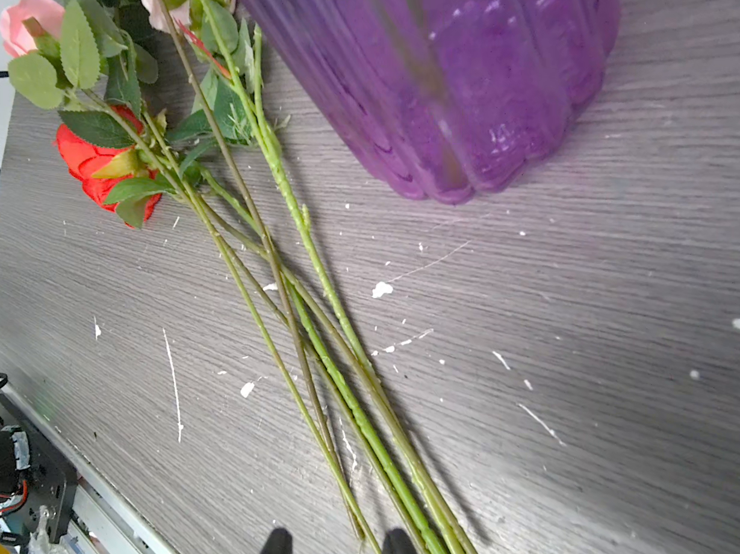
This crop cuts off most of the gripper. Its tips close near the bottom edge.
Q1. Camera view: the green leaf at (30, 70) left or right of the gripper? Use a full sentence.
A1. To reach the green leaf at (30, 70), the hand has to go left.

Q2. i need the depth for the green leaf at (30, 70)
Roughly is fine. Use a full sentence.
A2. The camera sees the green leaf at (30, 70) at a depth of 30cm.

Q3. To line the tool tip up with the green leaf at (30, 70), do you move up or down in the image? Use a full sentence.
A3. Pointing the TCP at the green leaf at (30, 70) means moving it in the image up.

